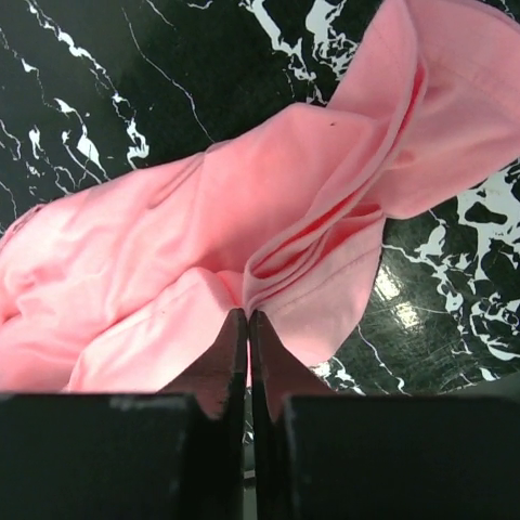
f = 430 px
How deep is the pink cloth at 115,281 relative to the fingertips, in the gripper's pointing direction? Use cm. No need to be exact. Roughly 10 centimetres.
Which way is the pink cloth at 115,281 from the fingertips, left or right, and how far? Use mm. Just about 96 millimetres to the left.
